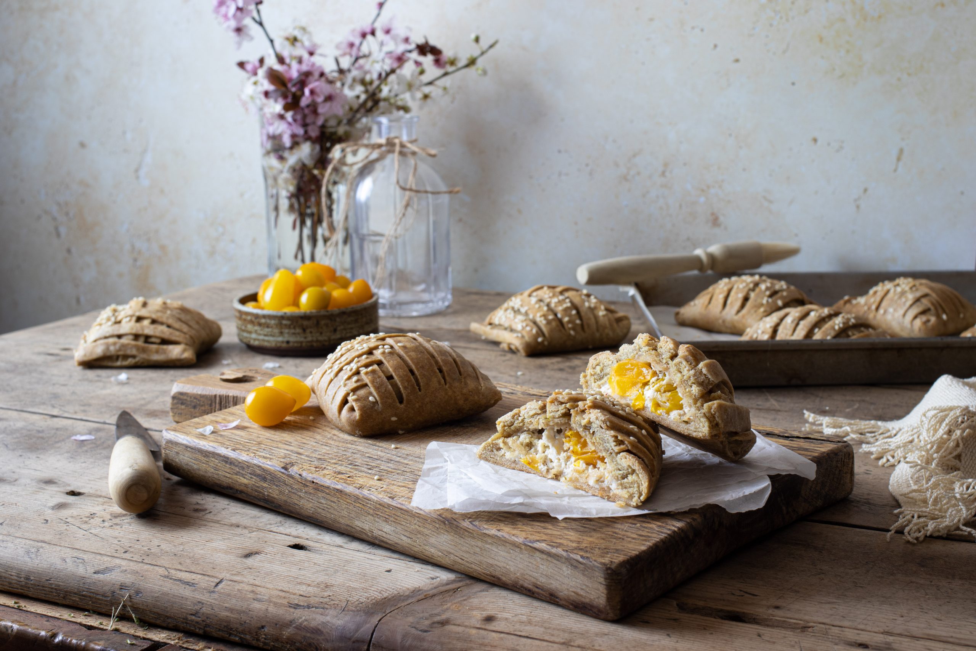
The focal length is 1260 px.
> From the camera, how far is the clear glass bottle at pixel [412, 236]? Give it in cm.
107.8 cm
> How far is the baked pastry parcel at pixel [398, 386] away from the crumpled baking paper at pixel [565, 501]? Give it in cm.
13.7 cm
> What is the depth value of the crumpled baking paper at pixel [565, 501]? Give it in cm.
65.0 cm
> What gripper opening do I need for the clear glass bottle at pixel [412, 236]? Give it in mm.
86 mm
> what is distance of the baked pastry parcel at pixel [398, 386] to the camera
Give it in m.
0.736 m
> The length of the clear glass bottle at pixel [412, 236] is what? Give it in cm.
17.0 cm
